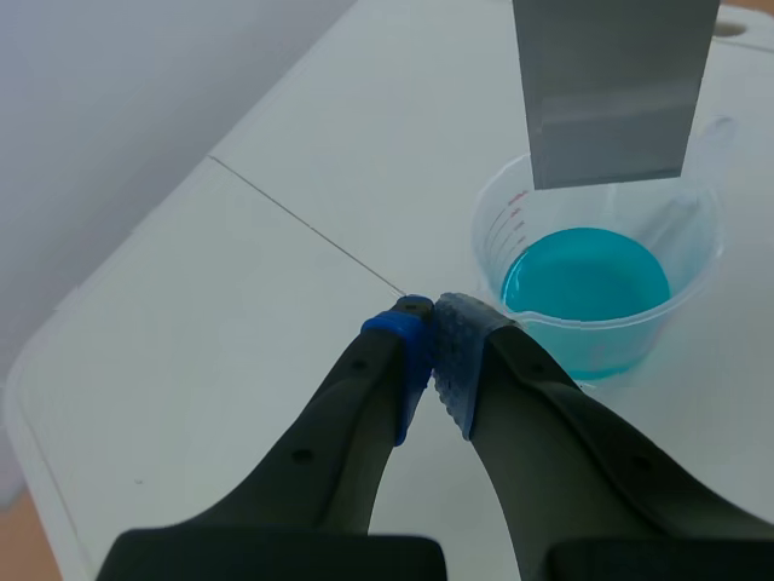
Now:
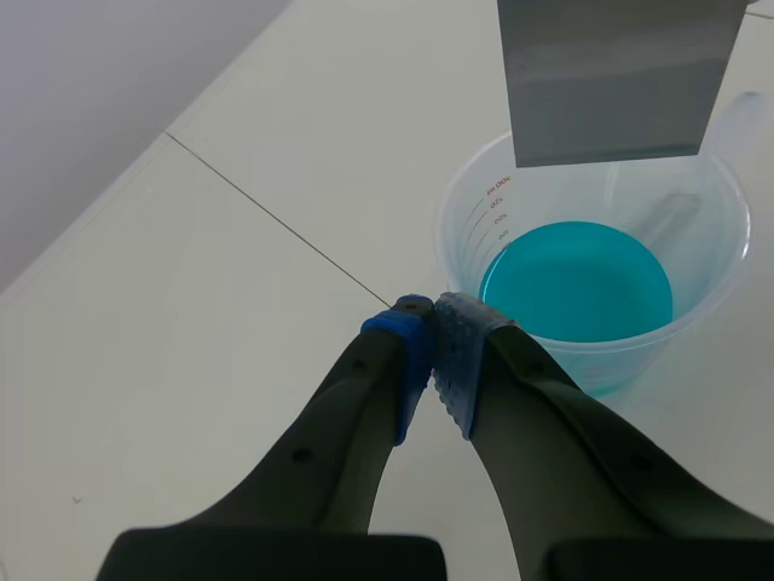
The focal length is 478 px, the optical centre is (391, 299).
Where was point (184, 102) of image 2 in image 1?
[216, 125]
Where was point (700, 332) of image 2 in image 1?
[692, 320]
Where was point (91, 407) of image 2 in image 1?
[149, 398]
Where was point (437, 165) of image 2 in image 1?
[458, 181]
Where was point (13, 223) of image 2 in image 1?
[63, 237]
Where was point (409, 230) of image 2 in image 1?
[435, 238]
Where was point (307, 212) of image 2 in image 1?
[343, 223]
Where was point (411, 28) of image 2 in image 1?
[431, 60]
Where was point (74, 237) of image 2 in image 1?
[125, 249]
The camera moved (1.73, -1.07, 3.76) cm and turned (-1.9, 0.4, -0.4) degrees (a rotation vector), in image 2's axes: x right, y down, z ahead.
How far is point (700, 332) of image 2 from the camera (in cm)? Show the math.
Same point in image 1: (692, 320)
Lens distortion: small
With the camera's turn undone = (692, 320) rotated by (1.9, -0.4, 0.4) degrees = (687, 306)
Disparity in y = 306 - 332 = -26 px
Pixels from centre = 306 - 299 = 7 px
Depth = (focal length * move down - pixels from centre * move ahead) / disparity = (478 * (-1.07) - 7 * 3.76) / (-26) = (-511.46 - 26.32) / (-26) = -537.78 / (-26) = 20.7 cm
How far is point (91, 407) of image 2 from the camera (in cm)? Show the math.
Same point in image 1: (149, 398)
Lens distortion: small
With the camera's turn undone = (149, 398) rotated by (1.9, -0.4, 0.4) degrees = (146, 380)
Disparity in x = 146 - 91 = 55 px
Pixels from centre = 146 - 391 = -245 px
Depth = (focal length * move right - pixels from centre * move ahead) / disparity = (478 * 1.73 - (-245) * 3.76) / 55 = (826.94 - (-921.2)) / 55 = 1748.14 / 55 = 31.8 cm
